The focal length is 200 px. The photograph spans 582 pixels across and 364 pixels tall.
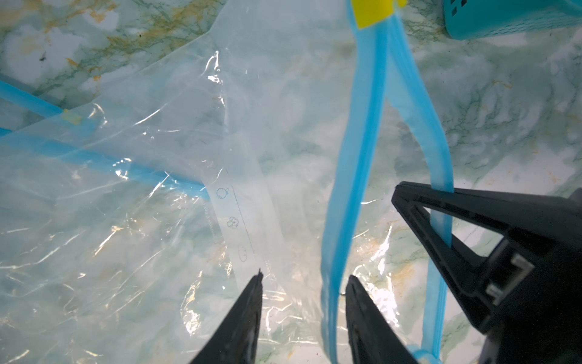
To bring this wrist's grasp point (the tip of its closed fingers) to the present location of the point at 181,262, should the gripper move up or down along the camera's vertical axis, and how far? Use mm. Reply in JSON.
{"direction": "down", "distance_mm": 32}

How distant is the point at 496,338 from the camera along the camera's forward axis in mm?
94

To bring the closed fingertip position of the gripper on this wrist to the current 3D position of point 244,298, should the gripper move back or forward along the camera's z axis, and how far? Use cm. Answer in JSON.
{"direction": "back", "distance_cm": 1.9}

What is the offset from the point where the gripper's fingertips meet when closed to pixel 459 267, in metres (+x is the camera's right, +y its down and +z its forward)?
(0.091, 0.001, 0.022)

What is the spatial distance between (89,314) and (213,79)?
0.23 metres

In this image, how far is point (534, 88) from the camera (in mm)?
234

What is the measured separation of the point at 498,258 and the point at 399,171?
0.13 metres

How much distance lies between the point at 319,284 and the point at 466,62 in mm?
276

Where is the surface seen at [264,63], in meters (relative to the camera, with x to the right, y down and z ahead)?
(-0.035, -0.097, 0.196)

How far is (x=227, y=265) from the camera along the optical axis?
201 millimetres

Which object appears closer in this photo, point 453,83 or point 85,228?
point 85,228

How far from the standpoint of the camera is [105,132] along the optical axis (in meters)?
0.18

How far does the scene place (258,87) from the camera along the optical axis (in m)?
0.20

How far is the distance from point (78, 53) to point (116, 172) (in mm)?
101

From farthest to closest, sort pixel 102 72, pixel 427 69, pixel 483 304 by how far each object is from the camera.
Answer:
pixel 427 69 → pixel 102 72 → pixel 483 304

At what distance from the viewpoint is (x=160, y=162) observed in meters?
0.19

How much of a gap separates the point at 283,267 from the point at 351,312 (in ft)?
0.44

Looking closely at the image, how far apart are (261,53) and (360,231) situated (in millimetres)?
196

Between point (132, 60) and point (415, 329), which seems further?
point (415, 329)

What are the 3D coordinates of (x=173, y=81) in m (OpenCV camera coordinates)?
(-0.117, -0.077, 0.187)

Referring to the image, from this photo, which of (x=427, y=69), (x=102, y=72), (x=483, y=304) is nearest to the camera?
(x=483, y=304)

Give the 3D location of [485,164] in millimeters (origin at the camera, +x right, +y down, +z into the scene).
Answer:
(210, -7, 231)

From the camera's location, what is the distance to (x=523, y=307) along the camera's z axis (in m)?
0.09

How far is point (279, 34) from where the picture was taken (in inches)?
7.71

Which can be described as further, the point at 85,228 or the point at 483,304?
the point at 85,228

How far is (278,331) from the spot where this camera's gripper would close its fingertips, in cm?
16.0

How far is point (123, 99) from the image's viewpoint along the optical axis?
0.600 feet
